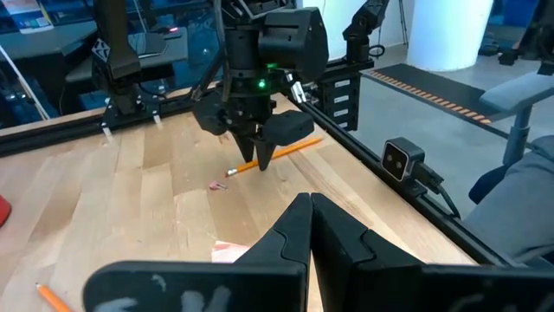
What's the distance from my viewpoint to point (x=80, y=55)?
About 0.91 metres.

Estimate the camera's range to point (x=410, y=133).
About 2.02 metres.

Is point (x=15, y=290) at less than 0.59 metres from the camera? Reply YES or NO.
YES.

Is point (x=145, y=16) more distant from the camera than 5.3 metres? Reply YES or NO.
NO.

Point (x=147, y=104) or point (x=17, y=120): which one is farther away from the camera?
Point (x=17, y=120).

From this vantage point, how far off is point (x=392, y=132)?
About 2.05 metres.

